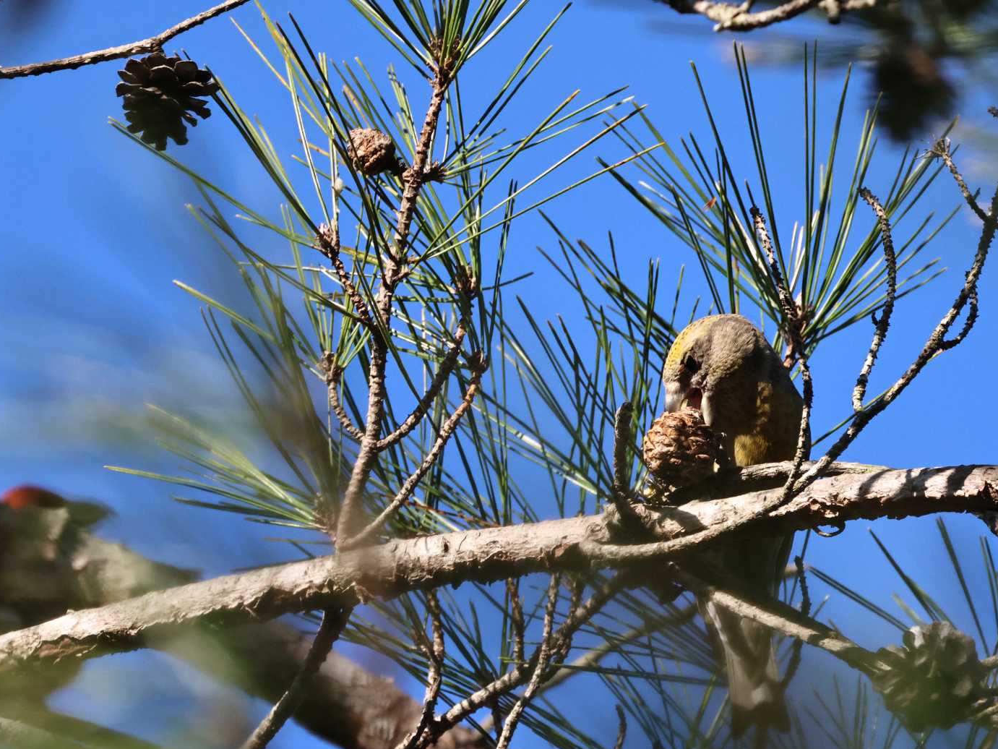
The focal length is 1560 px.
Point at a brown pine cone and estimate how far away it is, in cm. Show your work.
Position in the image: (164, 97)
Opposite edges: (126, 118), (209, 71)
Apparent size = sqrt((209 - 126)^2 + (118 - 71)^2) = 95 px
True size ≈ 4.0 cm
Distance from the camera = focal length * true size / apparent size = 1560 * 4.0 / 95 = 65.7 cm
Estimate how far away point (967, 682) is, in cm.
54.4
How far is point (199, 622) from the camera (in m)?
0.714
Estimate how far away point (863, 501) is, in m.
0.614
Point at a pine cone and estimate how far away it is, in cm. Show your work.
Position in the image: (932, 677)
Opposite edges: (887, 705), (977, 650)
Apparent size = sqrt((977 - 887)^2 + (705 - 650)^2) = 105 px
True size ≈ 3.7 cm
Distance from the camera = focal length * true size / apparent size = 1560 * 3.7 / 105 = 55.0 cm
